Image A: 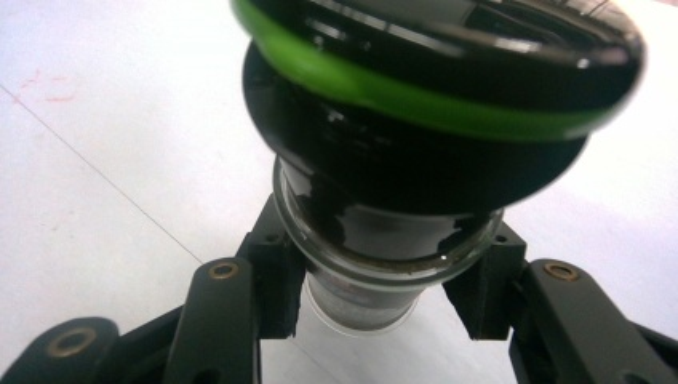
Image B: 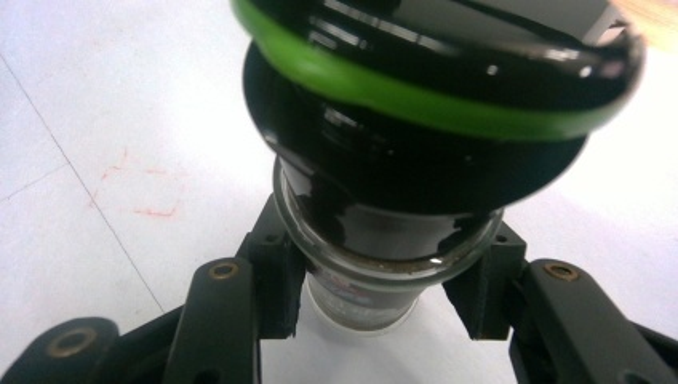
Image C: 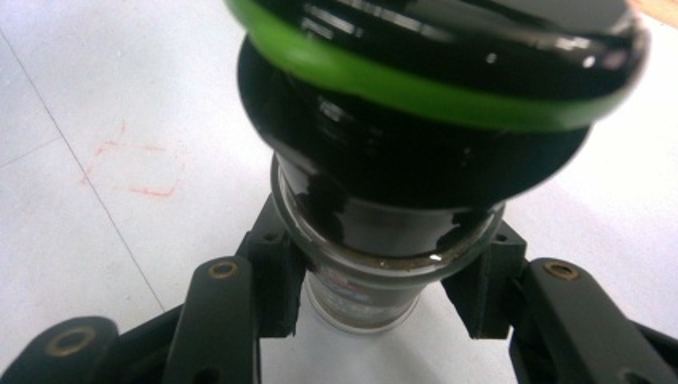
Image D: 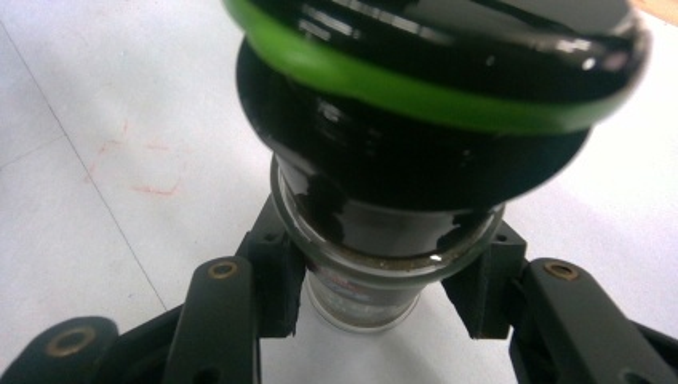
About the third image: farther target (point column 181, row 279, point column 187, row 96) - point column 187, row 96
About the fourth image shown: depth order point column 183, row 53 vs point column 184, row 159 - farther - point column 183, row 53
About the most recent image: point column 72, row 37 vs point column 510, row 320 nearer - point column 510, row 320
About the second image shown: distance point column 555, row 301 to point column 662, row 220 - 14.1 centimeters
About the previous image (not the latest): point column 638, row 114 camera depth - 17.0 centimeters
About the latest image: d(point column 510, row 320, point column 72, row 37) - 25.2 centimeters
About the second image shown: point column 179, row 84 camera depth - 19.9 centimeters
